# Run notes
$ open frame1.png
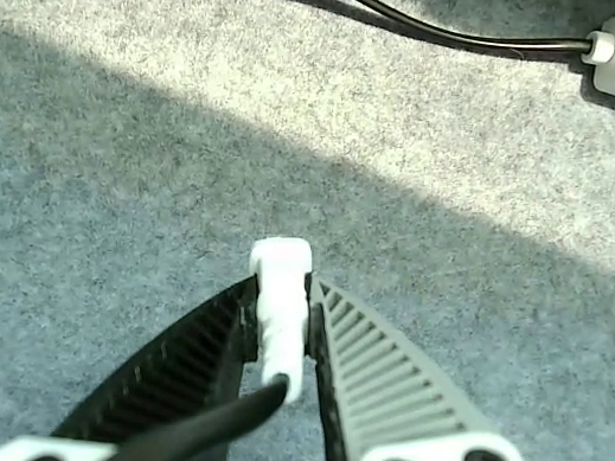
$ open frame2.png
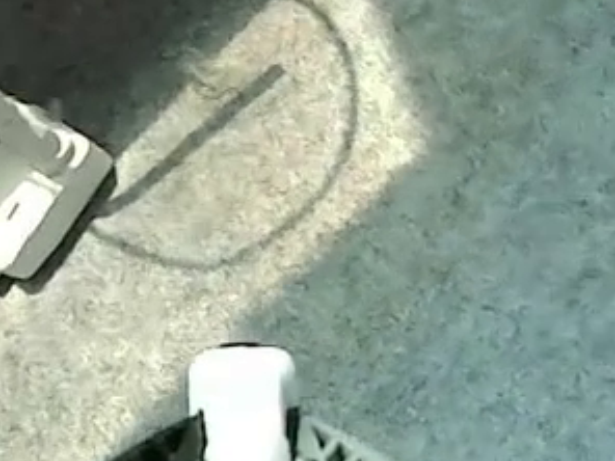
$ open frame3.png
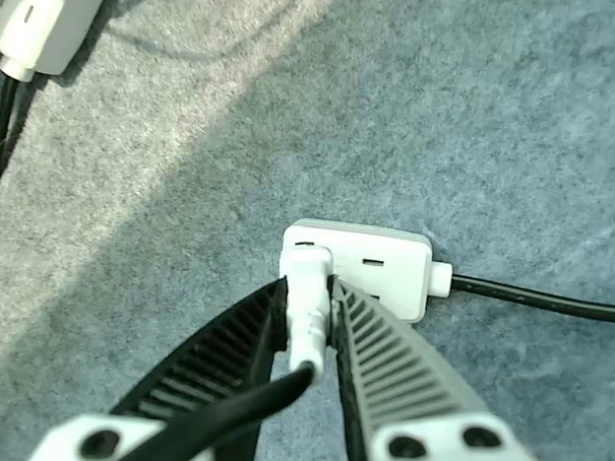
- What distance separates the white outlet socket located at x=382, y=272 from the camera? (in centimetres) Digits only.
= 16.1
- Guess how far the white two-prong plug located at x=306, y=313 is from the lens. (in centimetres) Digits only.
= 12.5
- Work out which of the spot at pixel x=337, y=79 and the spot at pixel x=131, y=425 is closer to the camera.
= spot at pixel x=131, y=425
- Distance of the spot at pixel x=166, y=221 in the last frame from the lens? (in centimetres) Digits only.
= 18.5
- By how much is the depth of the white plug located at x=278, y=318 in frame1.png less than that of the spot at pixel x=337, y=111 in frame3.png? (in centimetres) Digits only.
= 4.7
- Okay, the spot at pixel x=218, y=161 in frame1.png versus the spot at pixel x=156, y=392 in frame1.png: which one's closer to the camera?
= spot at pixel x=156, y=392 in frame1.png
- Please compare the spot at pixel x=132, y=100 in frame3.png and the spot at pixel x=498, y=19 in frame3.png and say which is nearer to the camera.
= spot at pixel x=498, y=19 in frame3.png
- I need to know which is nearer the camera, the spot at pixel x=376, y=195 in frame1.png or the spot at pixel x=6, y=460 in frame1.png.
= spot at pixel x=6, y=460 in frame1.png
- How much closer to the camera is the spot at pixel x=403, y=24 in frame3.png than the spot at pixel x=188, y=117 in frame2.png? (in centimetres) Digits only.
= 16.2
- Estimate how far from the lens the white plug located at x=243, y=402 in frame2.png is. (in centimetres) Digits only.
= 13.5
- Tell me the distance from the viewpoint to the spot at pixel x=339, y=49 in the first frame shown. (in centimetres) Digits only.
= 19.2
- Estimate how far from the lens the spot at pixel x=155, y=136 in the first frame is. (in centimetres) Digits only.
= 18.5
